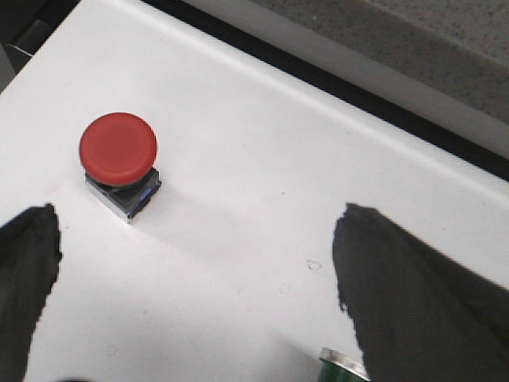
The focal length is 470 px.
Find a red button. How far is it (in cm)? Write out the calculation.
Pixel: (117, 143)
Edge pixels: (79, 149), (156, 149)
Size in pixels = 156 - 79 = 77 px
Physical size ≈ 3.7 cm
Distance = focal length · physical size / size in pixels = 470 · 3.7 / 77 = 22.6 cm
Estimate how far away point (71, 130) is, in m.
0.313
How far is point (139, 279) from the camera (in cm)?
27.8
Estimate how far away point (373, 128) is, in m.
0.336
